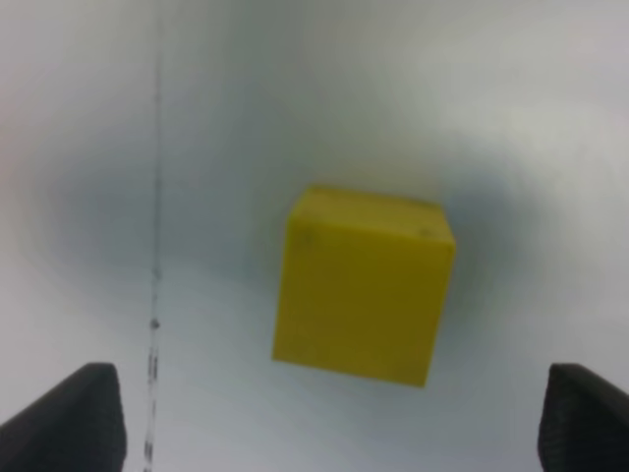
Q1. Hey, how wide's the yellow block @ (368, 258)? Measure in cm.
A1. Close to 4.3cm.

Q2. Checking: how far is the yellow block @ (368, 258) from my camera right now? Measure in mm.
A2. Maybe 152mm.

